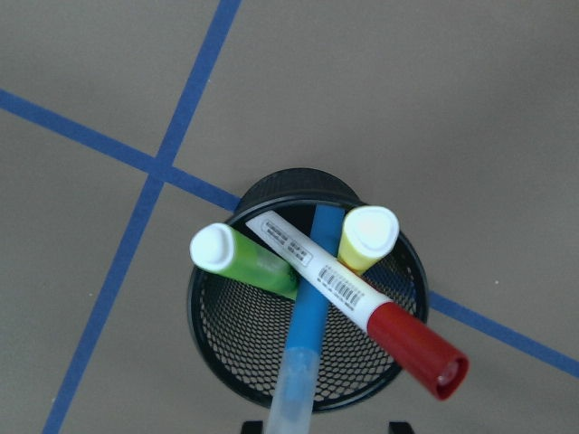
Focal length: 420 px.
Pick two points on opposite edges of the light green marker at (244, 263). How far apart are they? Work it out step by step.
True span ~ 1.4 cm
Endpoints: (239, 280), (252, 240)
Span in pixels = sqrt((252 - 239)**2 + (280 - 240)**2) = 42 px
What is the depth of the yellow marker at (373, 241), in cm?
13.7
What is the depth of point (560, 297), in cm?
24.8
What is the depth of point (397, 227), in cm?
13.0
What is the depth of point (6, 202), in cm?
23.7
